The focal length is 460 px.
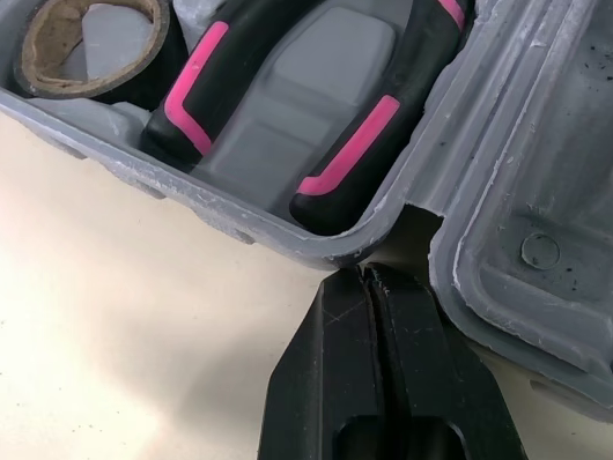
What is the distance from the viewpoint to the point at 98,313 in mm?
108

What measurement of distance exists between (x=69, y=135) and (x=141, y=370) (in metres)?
0.053

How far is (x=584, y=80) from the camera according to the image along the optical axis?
0.347 ft

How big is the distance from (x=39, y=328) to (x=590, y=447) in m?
0.121

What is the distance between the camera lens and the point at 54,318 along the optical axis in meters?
0.109

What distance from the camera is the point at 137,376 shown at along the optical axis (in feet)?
0.335

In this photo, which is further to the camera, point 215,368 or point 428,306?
point 215,368

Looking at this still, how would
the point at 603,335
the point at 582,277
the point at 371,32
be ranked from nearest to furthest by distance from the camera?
the point at 603,335 < the point at 582,277 < the point at 371,32

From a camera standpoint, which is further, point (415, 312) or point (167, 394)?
point (167, 394)

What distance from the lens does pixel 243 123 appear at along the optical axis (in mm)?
110

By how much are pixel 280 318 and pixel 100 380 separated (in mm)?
44

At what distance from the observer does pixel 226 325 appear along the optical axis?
0.336ft

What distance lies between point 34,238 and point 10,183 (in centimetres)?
1.7

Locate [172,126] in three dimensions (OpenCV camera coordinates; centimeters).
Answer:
(-2.8, -2.2, 9.8)

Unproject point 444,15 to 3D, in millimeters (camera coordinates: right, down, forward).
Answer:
(30, -47, 100)

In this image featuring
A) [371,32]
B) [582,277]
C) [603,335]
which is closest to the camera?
[603,335]

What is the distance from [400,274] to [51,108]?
86 millimetres

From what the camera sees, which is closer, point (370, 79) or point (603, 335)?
point (603, 335)

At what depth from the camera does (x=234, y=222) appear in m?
0.088

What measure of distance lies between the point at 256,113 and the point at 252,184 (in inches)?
0.76

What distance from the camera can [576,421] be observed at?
83 mm

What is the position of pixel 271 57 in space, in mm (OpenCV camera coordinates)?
(-9, -43, 115)

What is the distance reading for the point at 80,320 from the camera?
0.108 m
